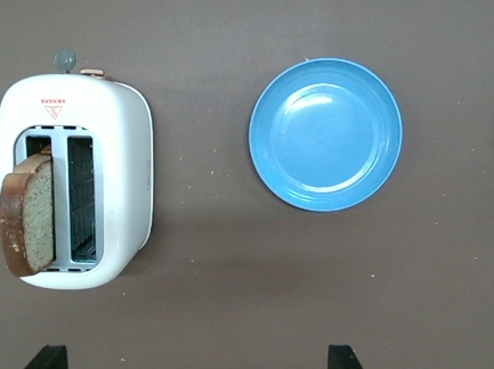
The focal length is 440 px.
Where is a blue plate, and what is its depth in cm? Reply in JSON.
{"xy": [326, 131], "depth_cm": 58.7}
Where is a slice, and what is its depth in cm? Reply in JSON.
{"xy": [26, 191], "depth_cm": 38.1}
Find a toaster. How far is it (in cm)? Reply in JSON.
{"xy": [92, 120], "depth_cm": 43.1}
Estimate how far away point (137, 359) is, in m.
0.642
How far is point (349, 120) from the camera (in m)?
0.584
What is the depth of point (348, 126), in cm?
58.5
